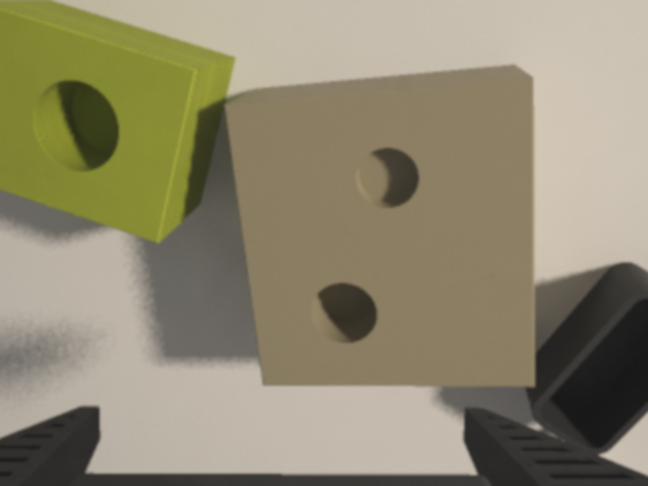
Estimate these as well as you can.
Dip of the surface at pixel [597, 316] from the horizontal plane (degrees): 90
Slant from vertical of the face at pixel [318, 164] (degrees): 90
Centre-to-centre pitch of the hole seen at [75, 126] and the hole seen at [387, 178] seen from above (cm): 11.2
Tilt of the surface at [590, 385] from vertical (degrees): 90
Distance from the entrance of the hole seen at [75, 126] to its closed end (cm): 2.9
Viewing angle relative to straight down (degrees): 21
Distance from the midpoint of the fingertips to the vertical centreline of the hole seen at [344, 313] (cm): 1.3
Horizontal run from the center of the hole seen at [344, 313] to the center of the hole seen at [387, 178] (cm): 5.4
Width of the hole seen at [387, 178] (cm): 2.1
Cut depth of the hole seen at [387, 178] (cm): 0.8
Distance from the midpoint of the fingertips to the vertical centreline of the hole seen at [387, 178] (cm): 4.5
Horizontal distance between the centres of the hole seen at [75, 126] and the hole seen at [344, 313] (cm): 11.8
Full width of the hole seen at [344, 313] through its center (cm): 2.5
